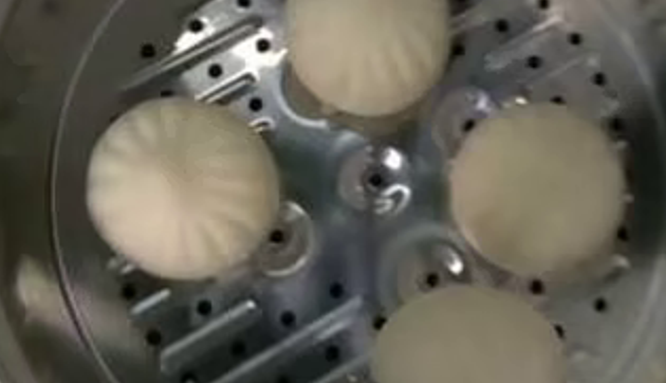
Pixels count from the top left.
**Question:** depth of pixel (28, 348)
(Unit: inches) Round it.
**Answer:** 11 inches.

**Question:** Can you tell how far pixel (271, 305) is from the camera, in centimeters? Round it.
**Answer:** 32 centimeters.

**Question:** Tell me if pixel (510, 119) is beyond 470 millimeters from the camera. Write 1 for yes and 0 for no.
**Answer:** 0

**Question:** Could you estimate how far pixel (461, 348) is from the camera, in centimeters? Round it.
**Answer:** 21 centimeters.

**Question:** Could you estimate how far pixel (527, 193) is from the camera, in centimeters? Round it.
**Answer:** 28 centimeters.

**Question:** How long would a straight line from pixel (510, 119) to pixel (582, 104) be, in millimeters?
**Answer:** 44 millimeters.

